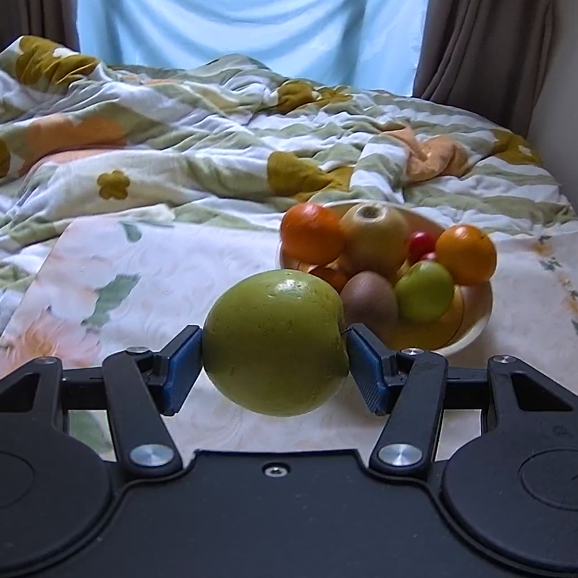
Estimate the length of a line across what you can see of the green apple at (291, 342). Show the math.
Physical size ≈ 4.5 cm
Opposite edges: (202, 351), (342, 337)
Size in the image = √((342 - 202)² + (351 - 337)²) = 141 px
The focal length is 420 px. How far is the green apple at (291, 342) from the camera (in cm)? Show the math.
Distance from the camera = focal length · physical size / size in the image = 420 · 4.5 / 141 = 13.4 cm
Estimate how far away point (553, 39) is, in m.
1.071
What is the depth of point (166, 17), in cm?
137.5
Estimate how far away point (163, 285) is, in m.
0.369
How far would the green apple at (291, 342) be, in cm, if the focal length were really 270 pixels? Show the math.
Distance from the camera = focal length · physical size / size in the image = 270 · 4.5 / 141 = 8.6 cm
